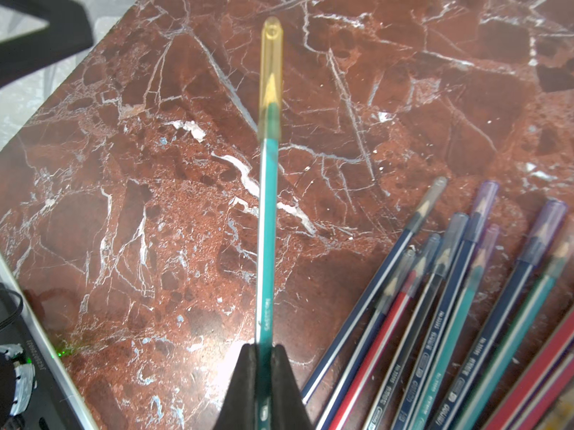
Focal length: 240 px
The distance from the camera to point (215, 360) is eighteen centimetres.
Going straight from the teal pencil near (267, 223) to the table near (166, 223) covers seventeen centimetres.
The estimated depth of the teal pencil near (267, 223) from the camera is nine centimetres.
In this image, the depth of point (486, 199) is roughly nineteen centimetres.
The real-world distance between point (245, 356) and point (284, 31) is approximately thirty centimetres.
The z-distance from the camera to the table near (166, 223) is twenty-two centimetres.
Of point (245, 356) and point (284, 31), the more remote from the camera is point (284, 31).
